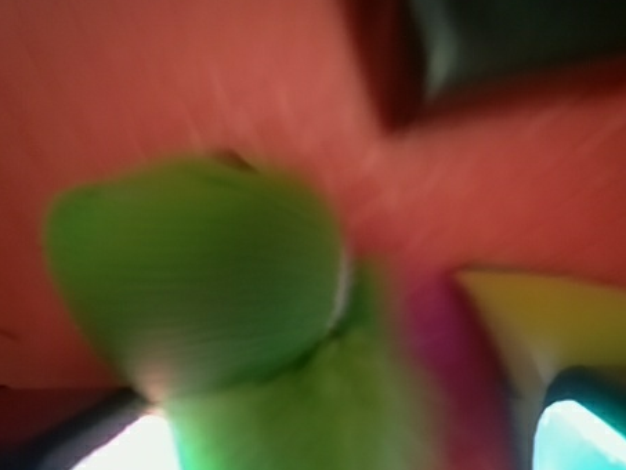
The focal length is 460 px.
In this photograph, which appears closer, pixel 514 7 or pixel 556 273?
pixel 514 7

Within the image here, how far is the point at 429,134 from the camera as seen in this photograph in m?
0.088

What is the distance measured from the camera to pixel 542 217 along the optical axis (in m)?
0.090

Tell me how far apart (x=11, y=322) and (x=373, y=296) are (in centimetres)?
6.7

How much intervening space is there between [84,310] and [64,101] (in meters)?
0.038

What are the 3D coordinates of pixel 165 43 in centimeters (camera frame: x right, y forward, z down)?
(-2.7, 8.4, -3.5)

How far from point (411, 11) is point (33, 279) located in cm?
8.0

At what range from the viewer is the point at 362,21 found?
0.086 m

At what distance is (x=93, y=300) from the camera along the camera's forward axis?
7.9 centimetres

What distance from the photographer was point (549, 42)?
0.070m

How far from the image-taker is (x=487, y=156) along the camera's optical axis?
88mm

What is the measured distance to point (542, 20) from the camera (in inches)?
2.73

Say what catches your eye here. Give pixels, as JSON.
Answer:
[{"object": "turtle", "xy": [239, 329]}]

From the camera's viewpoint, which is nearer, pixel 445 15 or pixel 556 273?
pixel 445 15

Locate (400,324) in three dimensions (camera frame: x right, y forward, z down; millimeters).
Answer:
(16, 83, 16)

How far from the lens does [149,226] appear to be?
0.257ft

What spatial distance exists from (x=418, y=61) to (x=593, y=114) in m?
0.043
